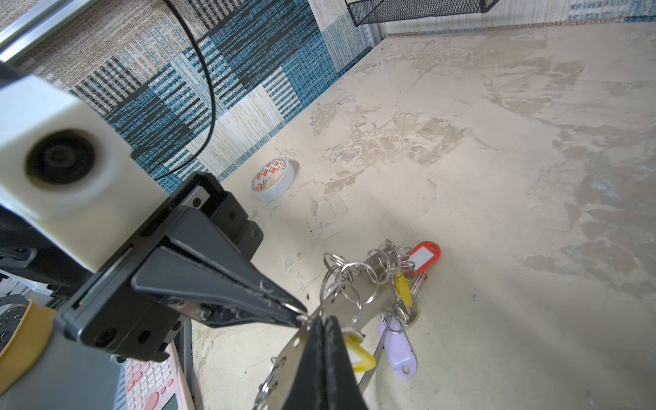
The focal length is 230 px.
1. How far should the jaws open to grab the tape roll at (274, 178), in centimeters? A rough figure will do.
roughly 9 cm
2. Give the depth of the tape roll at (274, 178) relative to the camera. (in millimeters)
roughly 444 mm
